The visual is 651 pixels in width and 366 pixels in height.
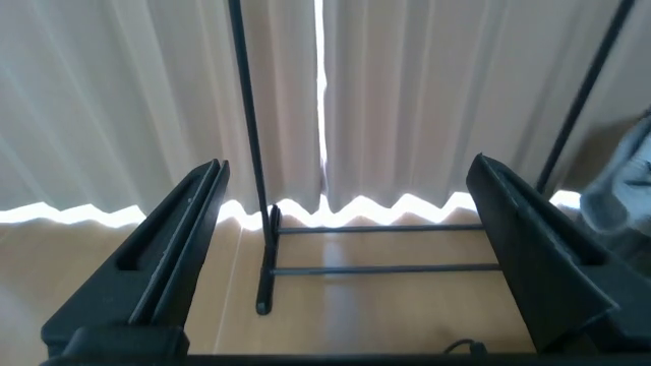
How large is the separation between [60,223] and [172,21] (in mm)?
892

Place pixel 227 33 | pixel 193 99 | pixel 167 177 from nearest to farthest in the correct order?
pixel 227 33 < pixel 193 99 < pixel 167 177

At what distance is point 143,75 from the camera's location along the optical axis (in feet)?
3.043

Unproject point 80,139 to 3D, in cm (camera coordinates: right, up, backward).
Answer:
(-74.6, 13.1, -104.5)

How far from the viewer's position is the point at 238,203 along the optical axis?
1.201 m

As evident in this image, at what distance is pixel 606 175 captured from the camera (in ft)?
2.106

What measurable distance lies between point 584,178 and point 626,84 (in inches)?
13.49

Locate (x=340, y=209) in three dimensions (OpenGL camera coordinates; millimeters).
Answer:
(71, -99, -1181)

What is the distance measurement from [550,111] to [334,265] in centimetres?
78.9

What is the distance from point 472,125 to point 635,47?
42.4 cm

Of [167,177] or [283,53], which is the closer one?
[283,53]

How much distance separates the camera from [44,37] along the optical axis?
2.770 ft

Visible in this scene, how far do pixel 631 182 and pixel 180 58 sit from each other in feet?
3.334

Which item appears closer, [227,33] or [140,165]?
[227,33]

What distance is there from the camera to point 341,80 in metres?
0.899

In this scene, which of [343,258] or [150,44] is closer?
[150,44]

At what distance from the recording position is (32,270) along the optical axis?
106.2cm

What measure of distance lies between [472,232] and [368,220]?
340mm

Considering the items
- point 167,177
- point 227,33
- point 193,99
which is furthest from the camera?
point 167,177

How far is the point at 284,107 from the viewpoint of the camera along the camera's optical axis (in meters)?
0.996

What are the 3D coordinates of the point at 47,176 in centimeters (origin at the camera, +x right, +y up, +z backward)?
(-92.8, 1.8, -114.0)

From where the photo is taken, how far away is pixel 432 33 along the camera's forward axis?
853 millimetres

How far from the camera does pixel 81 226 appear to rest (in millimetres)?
1203
